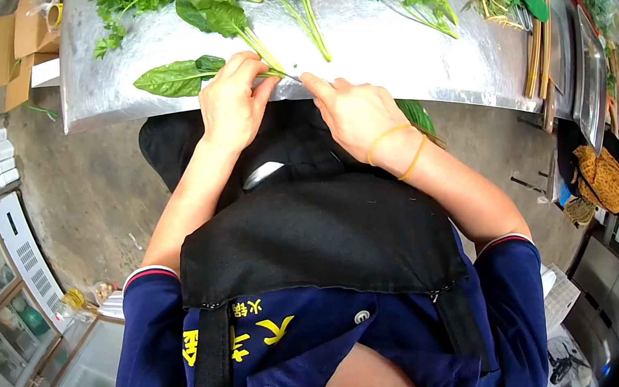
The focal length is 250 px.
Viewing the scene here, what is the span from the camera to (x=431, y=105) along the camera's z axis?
104.3 centimetres

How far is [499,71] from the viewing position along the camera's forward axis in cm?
32.4

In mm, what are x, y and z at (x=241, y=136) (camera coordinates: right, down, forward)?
(-76, -63, 273)

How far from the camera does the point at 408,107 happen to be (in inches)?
33.71

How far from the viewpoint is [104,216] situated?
1.12 meters

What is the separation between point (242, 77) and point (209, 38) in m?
0.10

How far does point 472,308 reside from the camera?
14.5 centimetres

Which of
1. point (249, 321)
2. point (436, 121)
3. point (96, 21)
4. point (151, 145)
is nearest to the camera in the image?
point (249, 321)

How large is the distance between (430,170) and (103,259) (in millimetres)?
1810

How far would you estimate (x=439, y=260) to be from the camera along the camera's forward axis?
17.9cm

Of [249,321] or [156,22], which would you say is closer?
[249,321]

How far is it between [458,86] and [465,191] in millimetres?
206

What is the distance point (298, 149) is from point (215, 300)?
10.45 inches

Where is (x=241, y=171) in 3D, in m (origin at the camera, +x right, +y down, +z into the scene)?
(-0.100, -0.032, 0.360)

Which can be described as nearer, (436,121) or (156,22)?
(156,22)

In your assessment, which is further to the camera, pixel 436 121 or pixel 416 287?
pixel 436 121

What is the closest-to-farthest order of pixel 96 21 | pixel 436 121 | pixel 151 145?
1. pixel 96 21
2. pixel 151 145
3. pixel 436 121

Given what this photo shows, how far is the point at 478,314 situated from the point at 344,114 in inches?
8.58

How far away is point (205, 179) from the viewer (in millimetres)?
272

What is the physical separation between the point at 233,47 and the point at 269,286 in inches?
11.46

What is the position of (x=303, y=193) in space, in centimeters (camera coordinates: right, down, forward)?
(-0.5, 0.0, 23.1)

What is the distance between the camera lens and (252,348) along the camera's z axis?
13.9 centimetres

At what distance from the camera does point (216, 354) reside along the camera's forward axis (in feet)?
0.43
